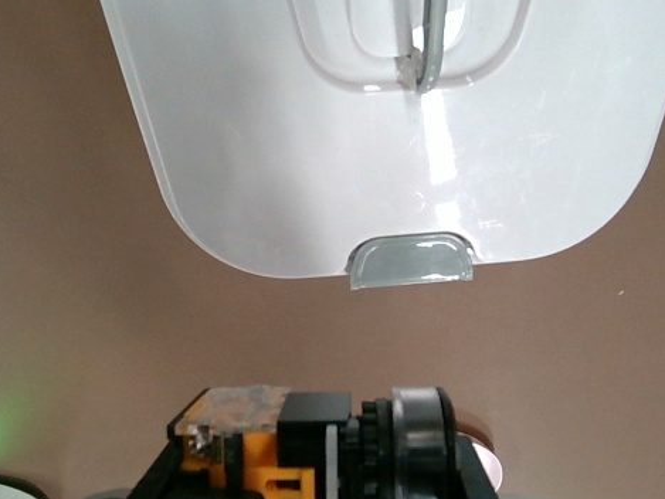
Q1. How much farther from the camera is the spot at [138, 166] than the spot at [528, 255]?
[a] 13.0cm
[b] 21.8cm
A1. a

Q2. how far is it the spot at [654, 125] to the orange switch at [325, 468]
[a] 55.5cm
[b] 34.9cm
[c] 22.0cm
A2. c

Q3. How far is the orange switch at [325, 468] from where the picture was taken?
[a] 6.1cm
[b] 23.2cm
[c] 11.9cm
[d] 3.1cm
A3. c

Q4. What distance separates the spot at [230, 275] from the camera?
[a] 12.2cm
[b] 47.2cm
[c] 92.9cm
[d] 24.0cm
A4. b

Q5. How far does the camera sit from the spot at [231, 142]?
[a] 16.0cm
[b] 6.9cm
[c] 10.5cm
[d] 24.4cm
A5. d

